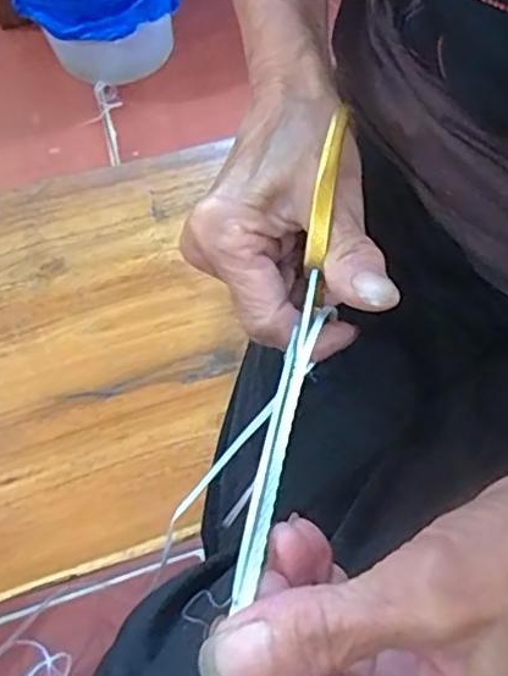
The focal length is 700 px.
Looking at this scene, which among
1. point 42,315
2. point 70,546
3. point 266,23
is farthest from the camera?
point 42,315

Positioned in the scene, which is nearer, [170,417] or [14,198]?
[170,417]

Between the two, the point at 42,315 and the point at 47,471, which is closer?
the point at 47,471

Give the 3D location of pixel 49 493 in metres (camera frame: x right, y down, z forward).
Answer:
(-0.113, 0.086, 0.419)

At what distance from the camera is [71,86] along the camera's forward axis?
1.17 metres

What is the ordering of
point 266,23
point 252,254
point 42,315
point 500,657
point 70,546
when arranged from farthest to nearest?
point 42,315 → point 70,546 → point 266,23 → point 252,254 → point 500,657

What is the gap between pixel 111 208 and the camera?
494 millimetres

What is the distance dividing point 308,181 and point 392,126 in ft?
0.25

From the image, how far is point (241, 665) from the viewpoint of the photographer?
17.5cm

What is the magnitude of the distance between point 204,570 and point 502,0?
9.85 inches

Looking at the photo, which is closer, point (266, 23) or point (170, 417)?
point (266, 23)

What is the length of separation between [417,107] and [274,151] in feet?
0.25

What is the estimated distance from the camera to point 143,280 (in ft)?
1.54

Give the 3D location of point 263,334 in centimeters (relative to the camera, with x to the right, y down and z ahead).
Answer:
(0.4, -0.2, 25.0)

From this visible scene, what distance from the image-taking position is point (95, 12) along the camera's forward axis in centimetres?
99.1

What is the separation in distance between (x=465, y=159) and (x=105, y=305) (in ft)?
0.89

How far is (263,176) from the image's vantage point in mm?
246

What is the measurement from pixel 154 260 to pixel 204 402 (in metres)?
0.11

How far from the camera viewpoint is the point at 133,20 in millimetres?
1011

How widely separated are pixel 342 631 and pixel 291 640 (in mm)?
13

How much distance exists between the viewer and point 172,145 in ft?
3.61

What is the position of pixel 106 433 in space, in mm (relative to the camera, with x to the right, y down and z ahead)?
(-85, 55, 429)

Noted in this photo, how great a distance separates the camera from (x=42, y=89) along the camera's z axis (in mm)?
1202
